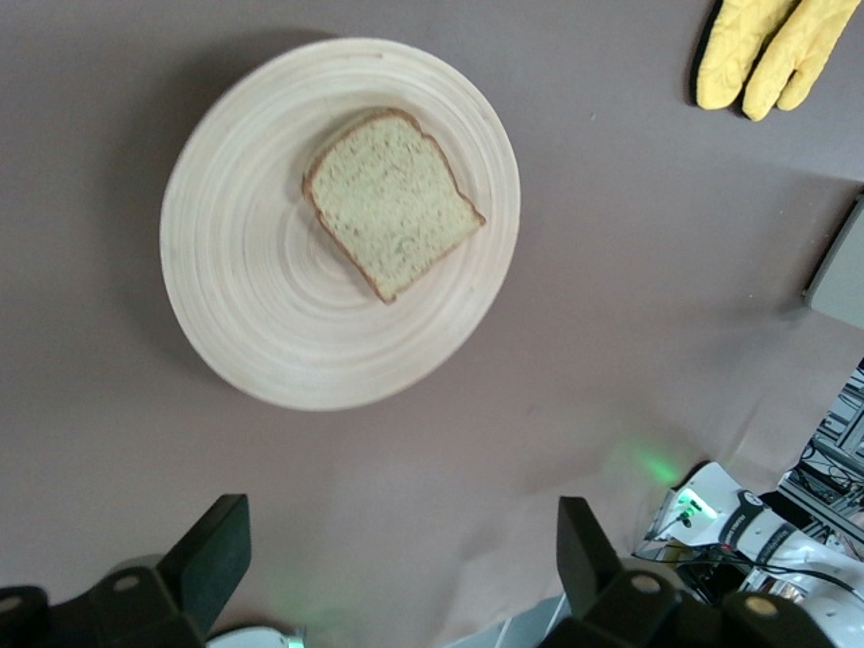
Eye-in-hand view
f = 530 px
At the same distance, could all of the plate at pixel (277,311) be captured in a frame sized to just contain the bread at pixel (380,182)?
no

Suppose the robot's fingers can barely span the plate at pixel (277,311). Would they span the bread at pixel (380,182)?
yes

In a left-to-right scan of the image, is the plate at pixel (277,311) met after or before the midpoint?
before

